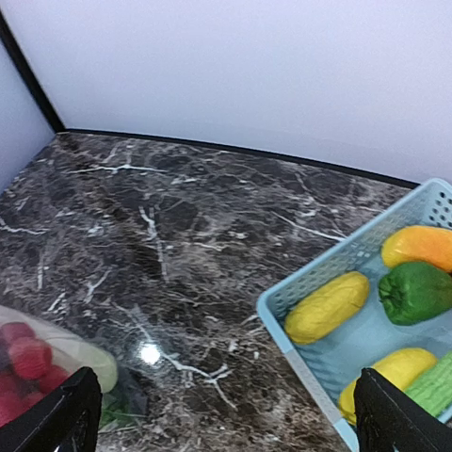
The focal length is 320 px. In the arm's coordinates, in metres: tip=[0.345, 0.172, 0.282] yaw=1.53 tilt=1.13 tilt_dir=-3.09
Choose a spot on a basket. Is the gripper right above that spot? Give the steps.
Basket: pixel (326, 364)
Going straight down, the gripper lands at: (274, 429)
Gap right in the image: about 0.062 m
Gap up in the image: about 0.069 m
Image right, in the arm's axes = (cos(yaw), sin(yaw)) = (cos(1.53), sin(1.53)) = (0.041, 0.999)
Image up, in the arm's axes = (-sin(yaw), cos(yaw)) = (-0.999, 0.041)
Move = gap right * image right + gap up * image up = 0.062 * (0.041, 0.999) + 0.069 * (-0.999, 0.041) = (-0.066, 0.065) m
New position = tip + move = (0.345, 0.172) + (-0.066, 0.065) = (0.279, 0.237) m
Length of the move = sqrt((-0.066)^2 + 0.065^2) = 0.093 m
Lined up (within 0.02 m)? 0.093 >= 0.02, so no
